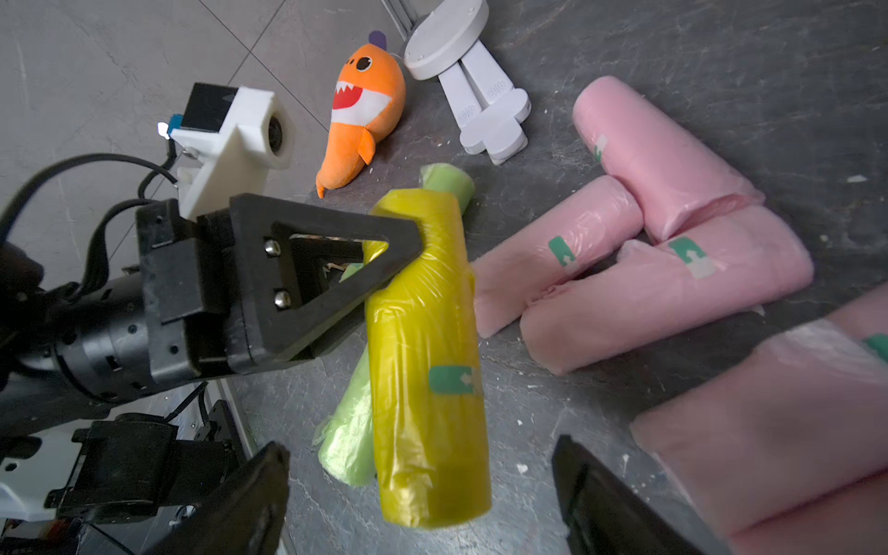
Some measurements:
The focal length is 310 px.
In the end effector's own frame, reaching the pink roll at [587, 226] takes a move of 106 mm right, 24 mm up and 140 mm forward.
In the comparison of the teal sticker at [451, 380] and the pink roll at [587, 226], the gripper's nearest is the teal sticker.
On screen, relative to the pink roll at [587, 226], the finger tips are lower.
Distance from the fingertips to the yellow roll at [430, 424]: 25 mm.
